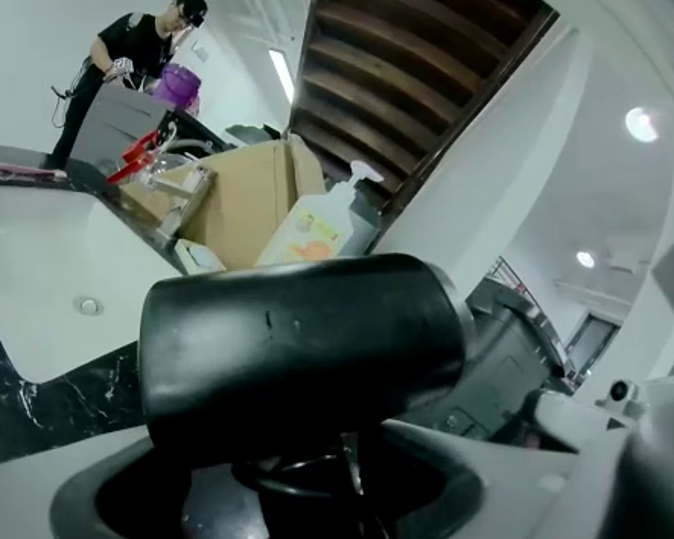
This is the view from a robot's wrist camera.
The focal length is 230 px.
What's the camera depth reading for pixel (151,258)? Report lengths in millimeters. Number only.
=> 338
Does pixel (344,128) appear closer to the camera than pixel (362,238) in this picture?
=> No
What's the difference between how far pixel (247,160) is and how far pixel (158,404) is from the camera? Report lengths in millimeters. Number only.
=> 368
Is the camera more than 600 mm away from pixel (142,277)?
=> No
